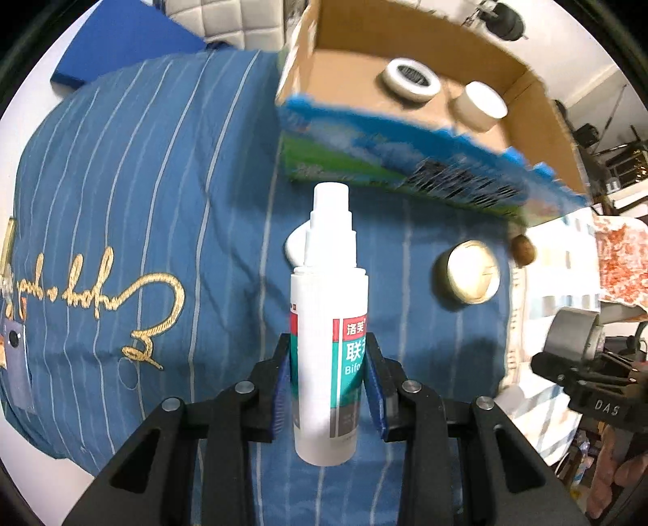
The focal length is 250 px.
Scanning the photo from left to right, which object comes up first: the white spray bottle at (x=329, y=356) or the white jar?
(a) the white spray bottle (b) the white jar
(a)

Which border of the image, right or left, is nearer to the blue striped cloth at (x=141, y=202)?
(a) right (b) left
(b)

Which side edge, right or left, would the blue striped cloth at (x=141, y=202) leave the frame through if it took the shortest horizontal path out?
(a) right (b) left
(b)

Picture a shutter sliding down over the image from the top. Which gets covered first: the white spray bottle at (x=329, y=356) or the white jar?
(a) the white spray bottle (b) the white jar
(b)

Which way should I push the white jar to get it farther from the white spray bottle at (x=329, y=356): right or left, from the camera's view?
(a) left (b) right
(b)

